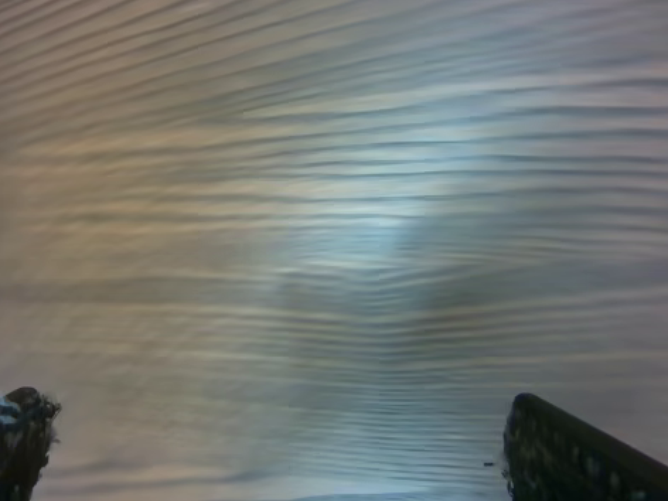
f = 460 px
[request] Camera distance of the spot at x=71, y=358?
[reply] About 22.6 cm
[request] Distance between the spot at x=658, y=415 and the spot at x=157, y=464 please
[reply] About 21.3 cm
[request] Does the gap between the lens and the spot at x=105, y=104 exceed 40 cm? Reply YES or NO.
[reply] NO
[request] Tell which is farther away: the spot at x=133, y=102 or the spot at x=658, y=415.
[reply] The spot at x=133, y=102
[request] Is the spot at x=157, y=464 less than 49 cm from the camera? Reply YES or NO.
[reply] YES
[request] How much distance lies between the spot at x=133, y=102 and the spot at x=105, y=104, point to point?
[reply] About 1.6 cm
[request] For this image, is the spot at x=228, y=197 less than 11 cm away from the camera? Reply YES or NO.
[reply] NO
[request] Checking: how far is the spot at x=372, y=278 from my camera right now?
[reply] About 19.6 cm
